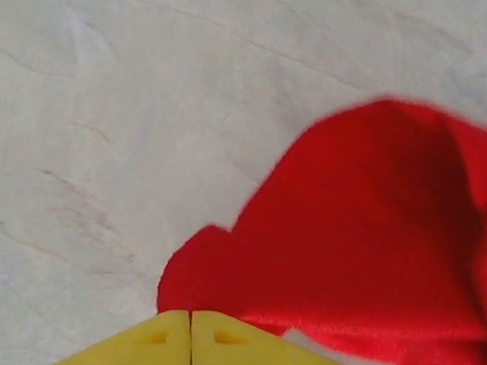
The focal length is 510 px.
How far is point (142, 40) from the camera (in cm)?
21.8
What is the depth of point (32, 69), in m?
0.223
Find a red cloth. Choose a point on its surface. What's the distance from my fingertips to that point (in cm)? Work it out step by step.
Where the fingertips would meet: pixel (191, 340), depth: about 9.3 cm
Red cloth: pixel (427, 243), depth: about 17.2 cm
Ahead = object depth - fingertip depth = 17.2 - 9.3 = 7.9 cm
Right of the fingertips: about 8.2 cm
Down from the fingertips: about -0.3 cm
Straight-line distance = sqrt(ahead^2 + right^2 + down^2) = sqrt(7.9^2 + 8.2^2 + (-0.3)^2) = 11.4 cm
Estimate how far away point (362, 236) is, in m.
0.174
